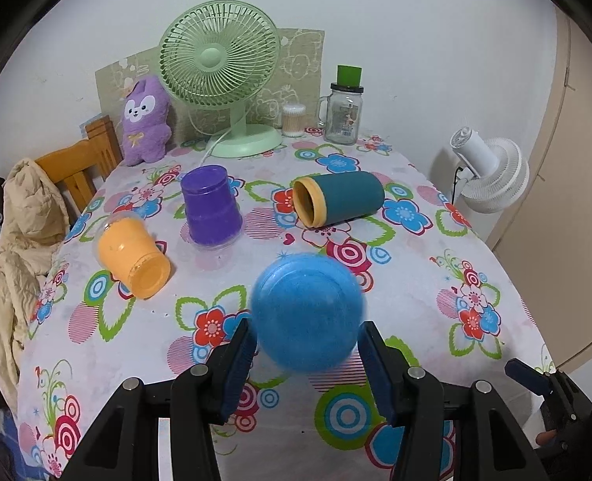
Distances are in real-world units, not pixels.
est. distance the point at (x=293, y=92) to the point at (x=385, y=324) ... 22.8 in
the point at (x=166, y=244) camera depth ... 11.1 in
the point at (x=480, y=190) camera range ... 22.7 in
distance between the point at (x=419, y=93) and the point at (x=166, y=244) ... 29.9 in
how much farther the point at (x=209, y=68) is than the point at (x=439, y=328) ... 3.9 in
the point at (x=385, y=324) depth value ... 8.1 in
the point at (x=419, y=93) z distance from camera ... 22.2 in
